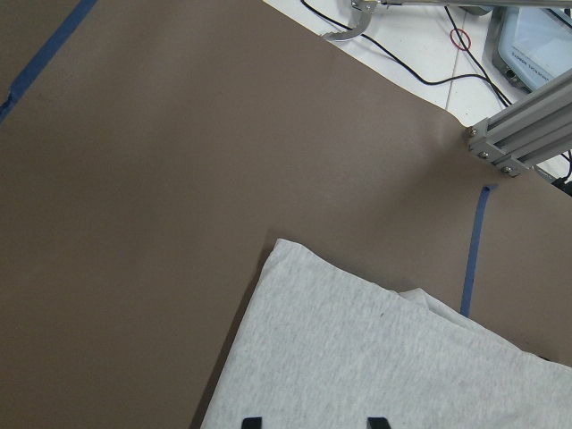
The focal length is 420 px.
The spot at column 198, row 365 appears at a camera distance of 10.9 inches.
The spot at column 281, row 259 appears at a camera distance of 12.5 inches.
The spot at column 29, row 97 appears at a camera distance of 11.2 inches.
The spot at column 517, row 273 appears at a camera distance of 16.3 inches.
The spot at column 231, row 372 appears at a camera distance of 11.0 inches.
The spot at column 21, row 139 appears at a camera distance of 10.9 inches.
